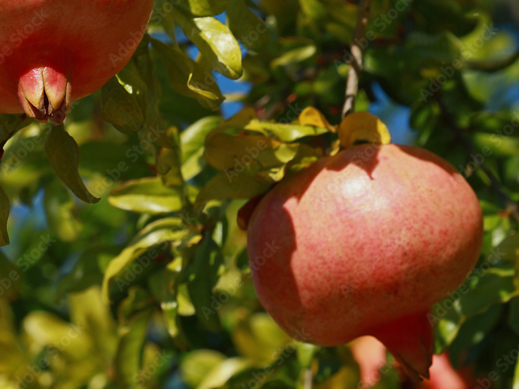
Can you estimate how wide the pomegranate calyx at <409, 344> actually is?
~0.7 in.
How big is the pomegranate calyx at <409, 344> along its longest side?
~1.0 in.
